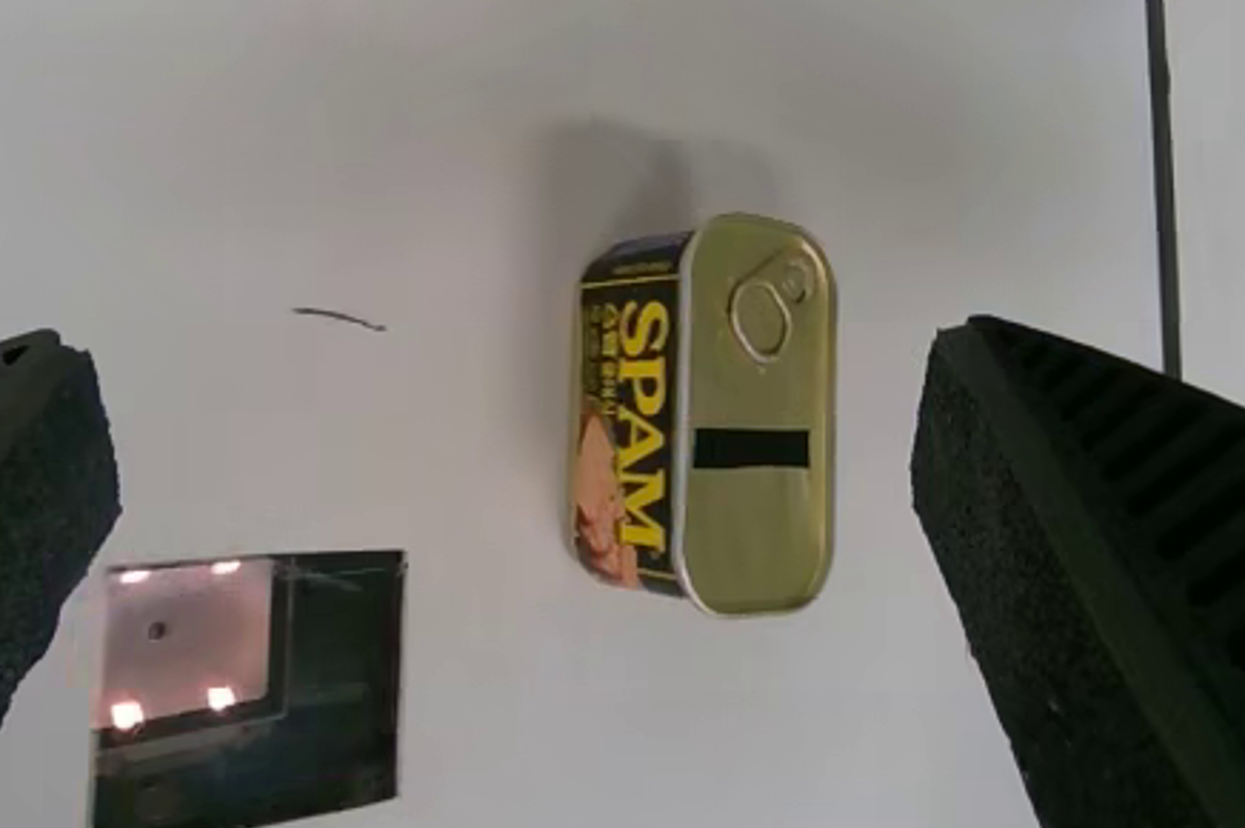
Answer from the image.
Operator: Any idea how wide the gold tin located at (709, 326) is?
Robot: Approx. 6.7 centimeters
